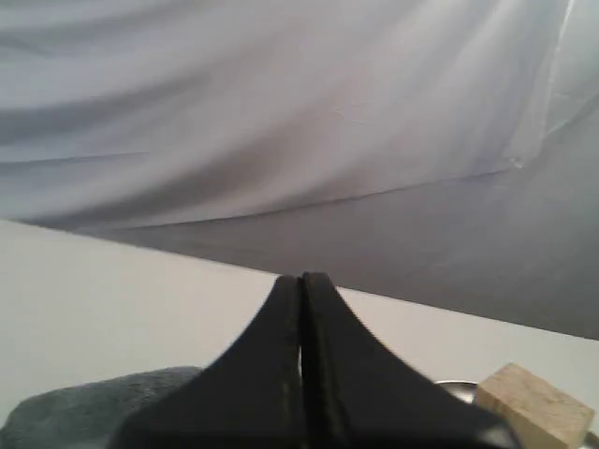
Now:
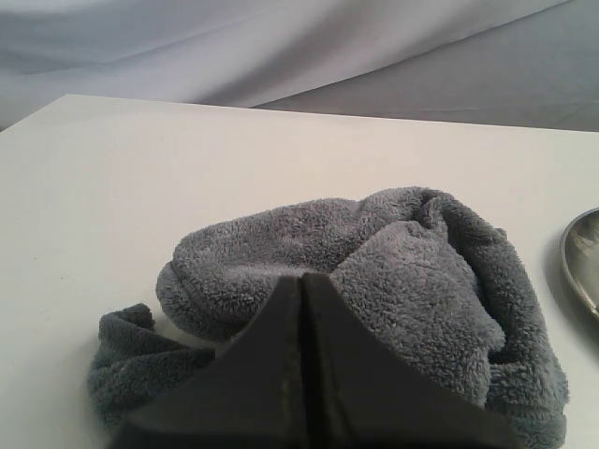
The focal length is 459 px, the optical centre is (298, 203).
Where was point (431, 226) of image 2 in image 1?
hidden
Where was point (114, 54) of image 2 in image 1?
out of view
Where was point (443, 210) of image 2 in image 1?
hidden
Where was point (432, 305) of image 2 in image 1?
out of view
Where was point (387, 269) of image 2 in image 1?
out of view
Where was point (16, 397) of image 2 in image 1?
out of view
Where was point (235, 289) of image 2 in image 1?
out of view
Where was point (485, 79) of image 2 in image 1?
[348, 242]
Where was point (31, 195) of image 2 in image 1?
out of view
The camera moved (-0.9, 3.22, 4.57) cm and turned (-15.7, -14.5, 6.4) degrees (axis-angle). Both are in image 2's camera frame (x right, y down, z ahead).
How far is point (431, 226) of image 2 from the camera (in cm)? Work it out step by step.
In image 1: hidden, so can't triangulate
Depth by eye: about 29.3 cm
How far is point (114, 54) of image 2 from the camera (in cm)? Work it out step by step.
In image 1: out of view, so can't triangulate
Depth by eye: about 113.0 cm
